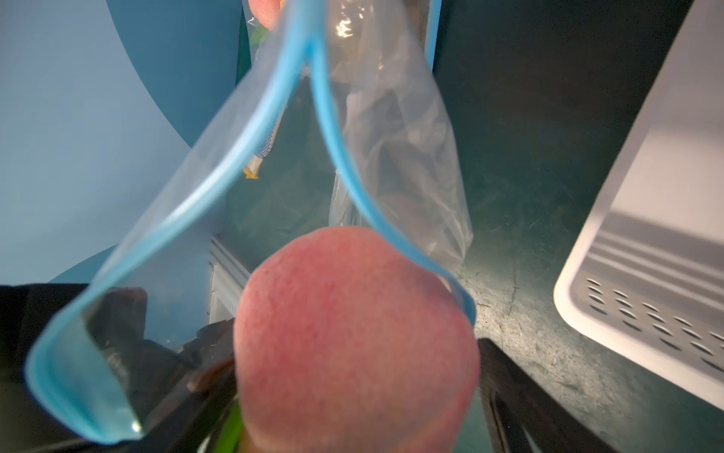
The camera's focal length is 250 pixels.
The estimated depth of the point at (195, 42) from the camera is 49.9 centimeters.
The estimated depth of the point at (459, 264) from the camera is 26.2 centimeters.
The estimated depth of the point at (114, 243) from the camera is 53.2 centimeters.
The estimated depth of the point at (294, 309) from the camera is 7.2 centimeters.
